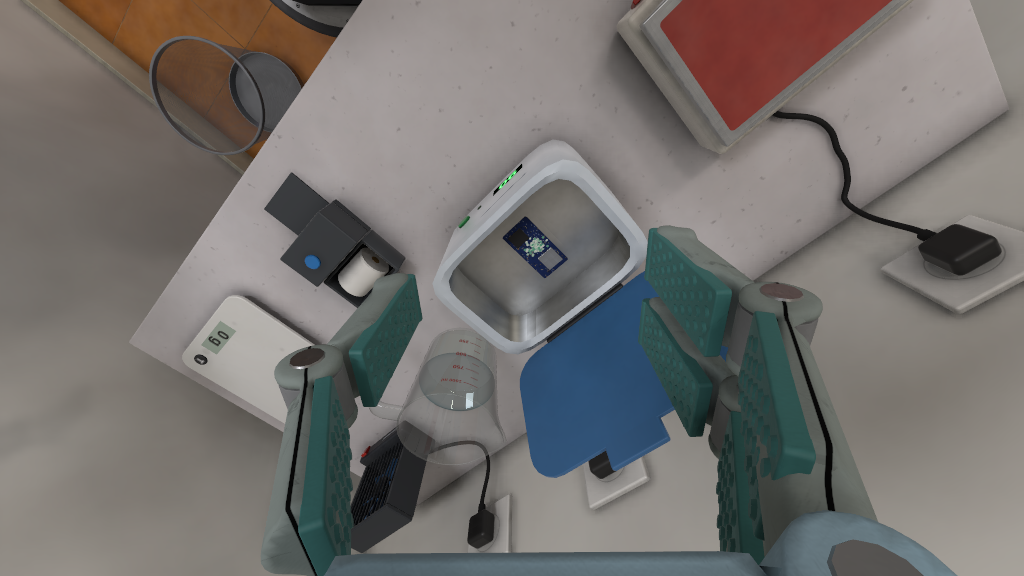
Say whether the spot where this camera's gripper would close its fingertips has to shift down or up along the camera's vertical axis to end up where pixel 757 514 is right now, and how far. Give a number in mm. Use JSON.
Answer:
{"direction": "down", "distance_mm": 25}

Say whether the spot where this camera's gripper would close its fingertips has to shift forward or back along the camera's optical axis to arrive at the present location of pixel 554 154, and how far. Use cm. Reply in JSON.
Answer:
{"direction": "forward", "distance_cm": 24.6}

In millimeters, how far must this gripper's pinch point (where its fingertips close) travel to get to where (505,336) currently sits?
312

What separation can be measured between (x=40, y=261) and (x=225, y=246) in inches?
19.42

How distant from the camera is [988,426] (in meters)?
0.286

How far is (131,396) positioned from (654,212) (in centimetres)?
88.6

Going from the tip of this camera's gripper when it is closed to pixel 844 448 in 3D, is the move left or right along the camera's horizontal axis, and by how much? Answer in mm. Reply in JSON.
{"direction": "right", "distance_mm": 39}

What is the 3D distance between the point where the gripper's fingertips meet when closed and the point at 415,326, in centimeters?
4.0

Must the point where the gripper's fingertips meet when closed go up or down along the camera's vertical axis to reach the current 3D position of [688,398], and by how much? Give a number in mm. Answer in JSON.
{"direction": "down", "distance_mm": 22}

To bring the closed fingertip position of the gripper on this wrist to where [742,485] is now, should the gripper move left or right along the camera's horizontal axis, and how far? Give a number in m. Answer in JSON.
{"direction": "right", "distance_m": 0.037}

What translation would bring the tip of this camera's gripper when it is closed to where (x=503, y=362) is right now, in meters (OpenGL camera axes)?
(-0.019, -0.105, -0.473)

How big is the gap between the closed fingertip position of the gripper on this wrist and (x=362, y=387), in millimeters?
55

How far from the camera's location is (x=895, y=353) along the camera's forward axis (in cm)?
35.9

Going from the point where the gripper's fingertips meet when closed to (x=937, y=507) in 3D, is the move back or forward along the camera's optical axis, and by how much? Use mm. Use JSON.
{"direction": "forward", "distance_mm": 148}

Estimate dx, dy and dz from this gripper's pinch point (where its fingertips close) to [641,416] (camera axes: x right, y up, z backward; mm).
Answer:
(92, -90, -173)

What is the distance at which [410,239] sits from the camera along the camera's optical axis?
1.677 ft

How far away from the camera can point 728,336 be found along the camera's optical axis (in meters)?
0.098

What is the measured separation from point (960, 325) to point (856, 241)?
152 millimetres

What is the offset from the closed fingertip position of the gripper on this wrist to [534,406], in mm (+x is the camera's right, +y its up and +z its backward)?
(16, -109, -262)

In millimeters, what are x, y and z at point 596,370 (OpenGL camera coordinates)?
(76, -75, -361)
